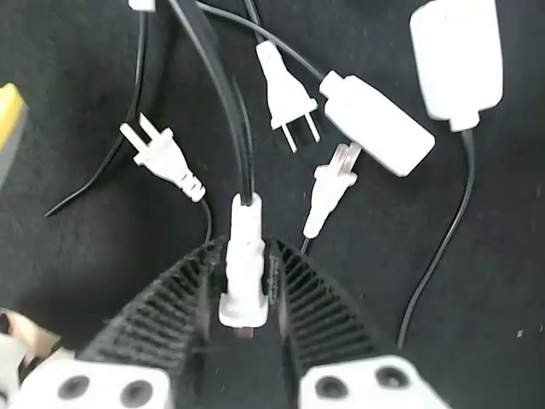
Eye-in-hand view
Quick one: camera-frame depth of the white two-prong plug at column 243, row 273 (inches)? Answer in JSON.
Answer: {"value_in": 4.7}
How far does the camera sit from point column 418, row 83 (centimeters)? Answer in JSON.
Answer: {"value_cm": 19.0}
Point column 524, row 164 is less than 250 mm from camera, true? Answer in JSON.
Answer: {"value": true}
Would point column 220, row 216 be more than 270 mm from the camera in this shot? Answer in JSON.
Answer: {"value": false}
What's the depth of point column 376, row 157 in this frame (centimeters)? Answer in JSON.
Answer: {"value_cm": 18.4}
